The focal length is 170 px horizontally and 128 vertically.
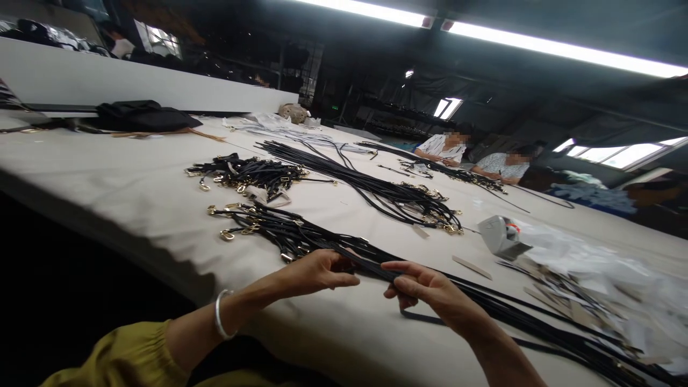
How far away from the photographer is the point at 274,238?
40.7 centimetres

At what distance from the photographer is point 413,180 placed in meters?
1.031

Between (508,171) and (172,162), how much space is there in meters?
2.759

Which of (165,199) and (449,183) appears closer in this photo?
(165,199)

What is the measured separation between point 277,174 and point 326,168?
271mm

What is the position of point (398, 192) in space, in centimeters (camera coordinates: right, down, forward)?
(27.0, 3.1, 75.0)

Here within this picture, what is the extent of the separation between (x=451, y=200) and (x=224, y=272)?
104.2cm

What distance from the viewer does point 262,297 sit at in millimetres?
219

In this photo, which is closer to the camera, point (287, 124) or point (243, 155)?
point (243, 155)

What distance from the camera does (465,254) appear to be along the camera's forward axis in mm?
547

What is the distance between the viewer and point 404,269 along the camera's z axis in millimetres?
281

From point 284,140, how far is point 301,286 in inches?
43.51

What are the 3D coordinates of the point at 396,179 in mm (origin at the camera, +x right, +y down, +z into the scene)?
(331, -55, 962)

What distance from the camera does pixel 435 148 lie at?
71.11 inches

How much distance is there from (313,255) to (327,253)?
2.2 cm

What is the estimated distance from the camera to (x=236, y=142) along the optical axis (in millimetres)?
886

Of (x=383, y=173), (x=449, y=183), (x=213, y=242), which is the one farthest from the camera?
(x=449, y=183)

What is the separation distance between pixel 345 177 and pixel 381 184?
0.570ft

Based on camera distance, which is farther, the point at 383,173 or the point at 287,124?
the point at 287,124

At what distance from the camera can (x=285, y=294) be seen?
224 millimetres

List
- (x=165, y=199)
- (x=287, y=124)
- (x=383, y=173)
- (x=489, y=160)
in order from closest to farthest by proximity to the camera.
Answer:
(x=165, y=199), (x=383, y=173), (x=287, y=124), (x=489, y=160)

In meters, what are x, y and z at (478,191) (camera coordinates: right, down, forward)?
(1.015, 0.043, 1.200)

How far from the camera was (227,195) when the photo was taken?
518mm
